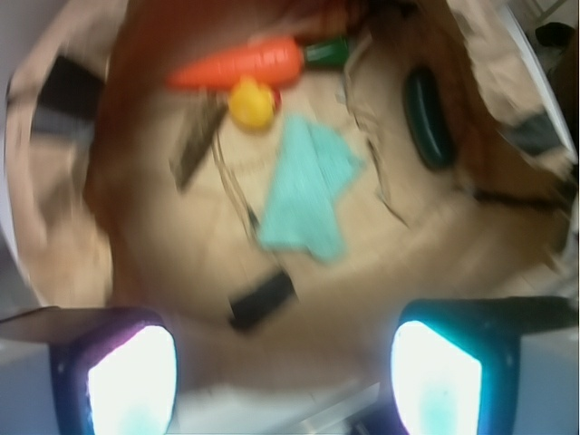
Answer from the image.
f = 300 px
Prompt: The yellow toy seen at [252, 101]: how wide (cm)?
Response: 3.2 cm.

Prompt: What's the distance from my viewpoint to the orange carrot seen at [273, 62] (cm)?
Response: 19.2 cm.

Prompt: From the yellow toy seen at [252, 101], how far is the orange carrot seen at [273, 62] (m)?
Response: 0.029 m.

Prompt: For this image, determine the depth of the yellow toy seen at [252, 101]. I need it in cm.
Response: 19.3 cm.

